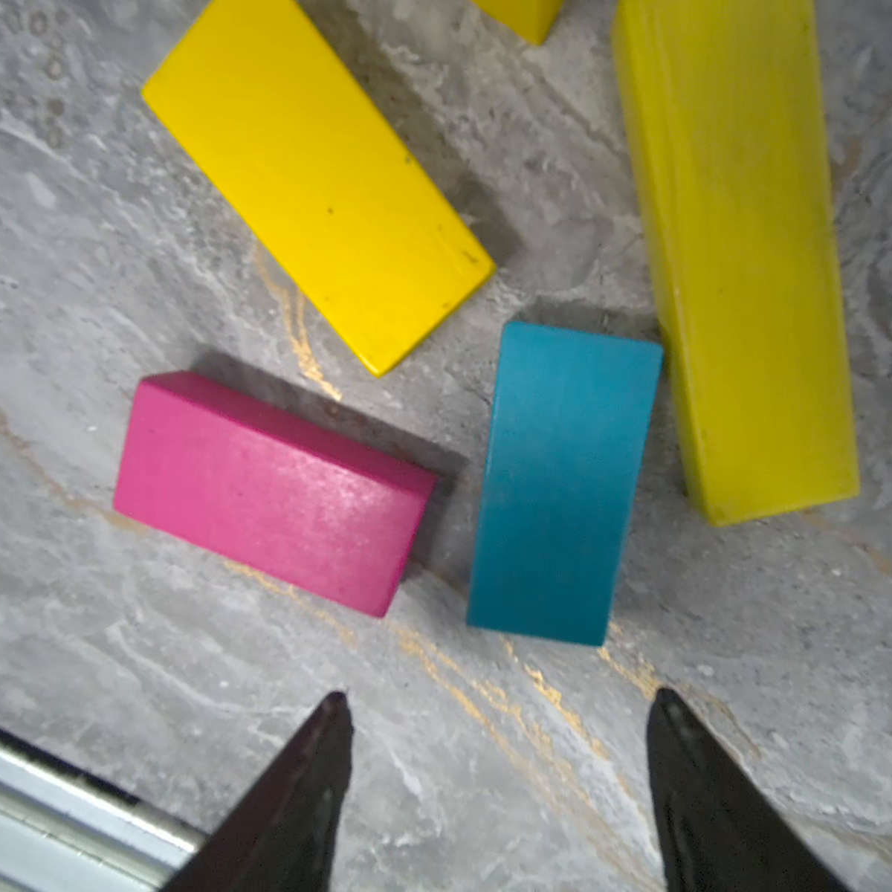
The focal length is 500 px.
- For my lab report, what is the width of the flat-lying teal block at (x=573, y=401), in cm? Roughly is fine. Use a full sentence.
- From the image, the width of the flat-lying teal block at (x=573, y=401) is estimated at 3 cm.
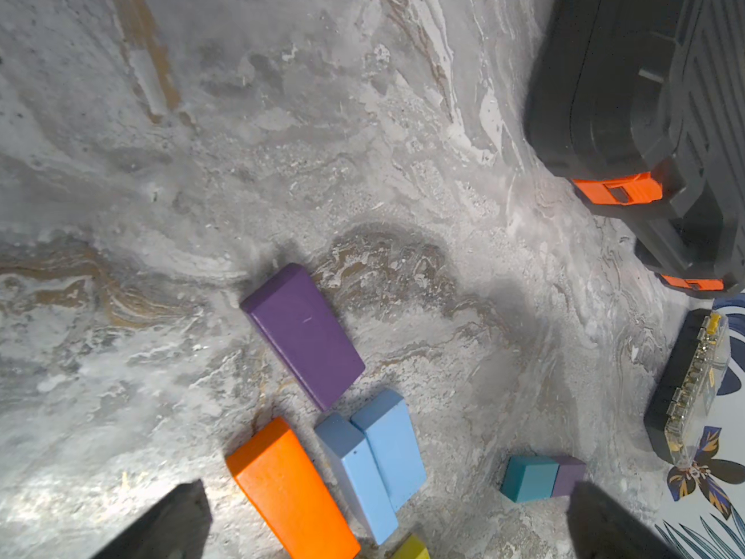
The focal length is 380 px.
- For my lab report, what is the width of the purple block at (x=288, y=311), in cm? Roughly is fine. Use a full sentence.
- From the image, the width of the purple block at (x=288, y=311) is estimated at 3 cm.
